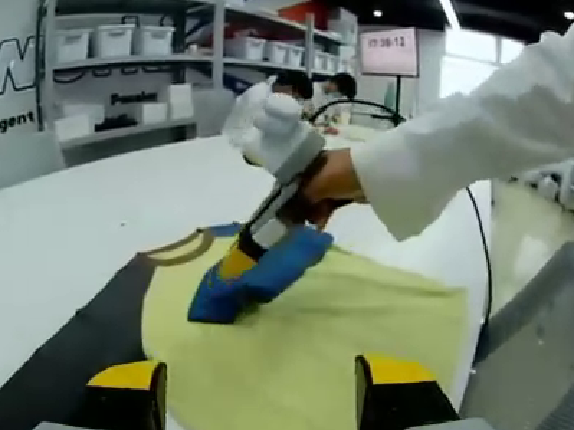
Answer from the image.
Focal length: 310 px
The 3D distance between the white table at (28, 239) and the spot at pixel (78, 370) comes to 14.6 in.
The vector from the spot at pixel (245, 49) to the yellow garment at (301, 368) has a length of 123.0 in.
The yellow garment at (301, 368) lies at roughly 10.7 in from the camera.
Checking the spot at pixel (422, 308) against the spot at pixel (245, 49), the farther from the camera turns out to be the spot at pixel (245, 49).
